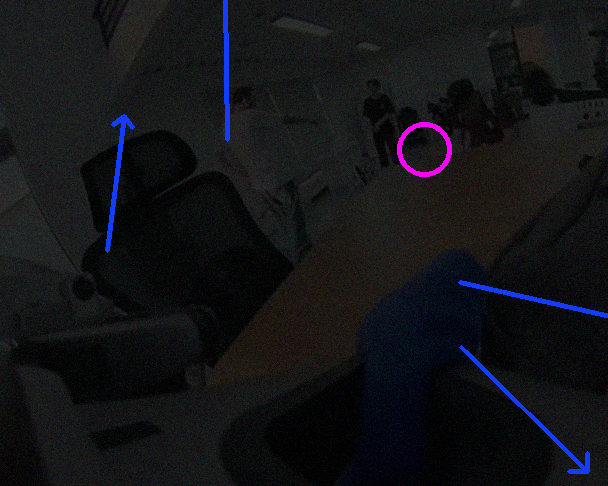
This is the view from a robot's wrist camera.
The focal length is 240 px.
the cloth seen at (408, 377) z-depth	79 mm
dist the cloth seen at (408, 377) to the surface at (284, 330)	289 mm
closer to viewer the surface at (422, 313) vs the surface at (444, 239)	the surface at (422, 313)
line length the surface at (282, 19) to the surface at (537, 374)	3380 mm
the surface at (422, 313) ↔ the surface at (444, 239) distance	292 mm
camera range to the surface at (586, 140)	306 mm
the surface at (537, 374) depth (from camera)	77 mm
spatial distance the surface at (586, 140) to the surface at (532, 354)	685 mm
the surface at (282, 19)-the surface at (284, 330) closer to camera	the surface at (284, 330)
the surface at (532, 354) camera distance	84 mm
